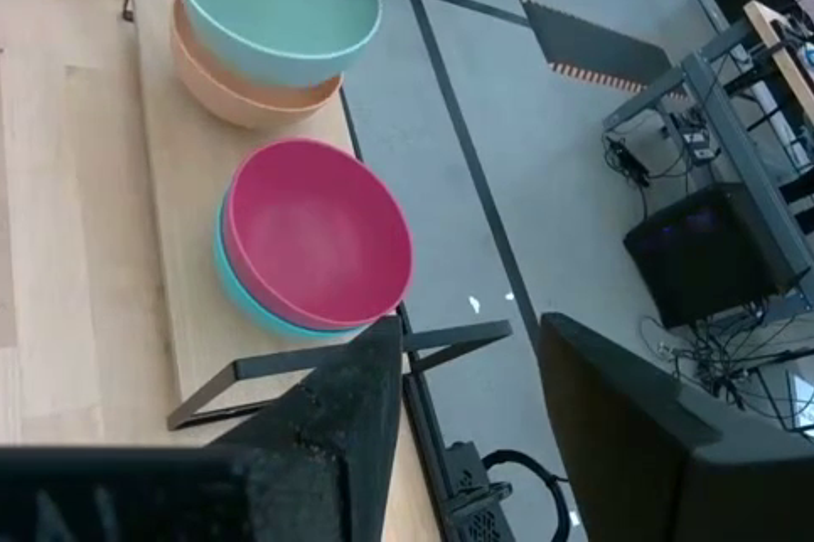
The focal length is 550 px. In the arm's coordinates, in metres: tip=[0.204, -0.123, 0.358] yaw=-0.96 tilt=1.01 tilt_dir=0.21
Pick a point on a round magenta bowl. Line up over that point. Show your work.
Round magenta bowl: at (317, 239)
Spot straight below the gripper: (148, 496)
Error right in the picture ≈ 0.070 m
Error up in the picture ≈ 0.187 m
Picture right, in the arm's axes = (cos(yaw), sin(yaw)) = (cos(-0.96), sin(-0.96)) = (0.574, -0.819)
Picture up, in the arm's axes = (-sin(yaw), cos(yaw)) = (0.819, 0.574)
Move = error right · picture right + error up · picture up = 0.070 · (0.574, -0.819) + 0.187 · (0.819, 0.574) = (0.193, 0.050) m
New position = tip + move = (0.204, -0.123) + (0.193, 0.050) = (0.397, -0.073) m
Distance to move = √(0.193² + 0.050²) = 0.199 m
Lined up before the move (within 0.02 m)? 0.199 ≥ 0.02, so no
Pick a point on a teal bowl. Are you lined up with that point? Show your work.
Teal bowl: at (287, 29)
Spot straight below the gripper: (148, 496)
Error right in the picture ≈ 0.006 m
Error up in the picture ≈ 0.364 m
Picture right, in the arm's axes = (cos(yaw), sin(yaw)) = (cos(-0.96), sin(-0.96)) = (0.574, -0.819)
Picture up, in the arm's axes = (-sin(yaw), cos(yaw)) = (0.819, 0.574)
Move = error right · picture right + error up · picture up = 0.006 · (0.574, -0.819) + 0.364 · (0.819, 0.574) = (0.302, 0.204) m
New position = tip + move = (0.204, -0.123) + (0.302, 0.204) = (0.506, 0.081) m
Distance to move = √(0.302² + 0.204²) = 0.364 m
Lined up (within 0.02 m)? 0.364 ≥ 0.02, so no
